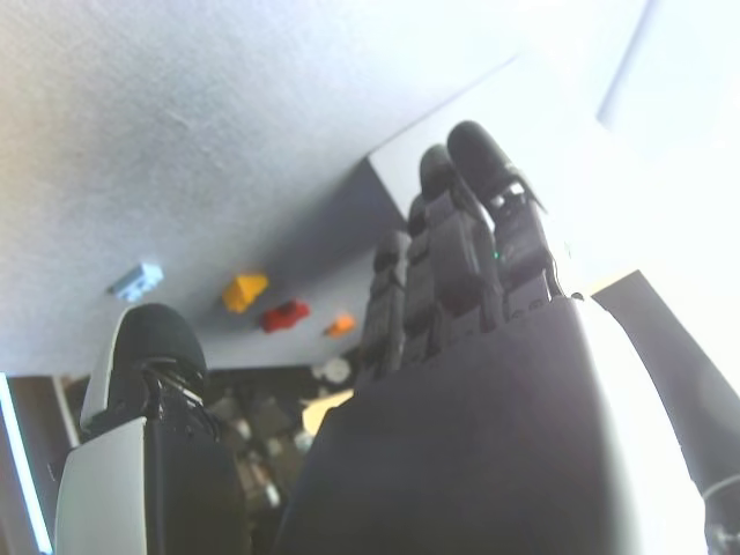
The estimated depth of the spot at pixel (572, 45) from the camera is 296 mm.
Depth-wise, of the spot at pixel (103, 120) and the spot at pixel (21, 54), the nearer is the spot at pixel (21, 54).
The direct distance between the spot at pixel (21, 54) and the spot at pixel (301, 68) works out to 113 mm.
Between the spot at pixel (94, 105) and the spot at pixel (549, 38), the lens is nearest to the spot at pixel (94, 105).
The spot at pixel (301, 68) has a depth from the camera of 198 mm.
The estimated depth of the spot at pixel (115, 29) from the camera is 143 mm.
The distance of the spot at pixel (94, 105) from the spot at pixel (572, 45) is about 322 mm.
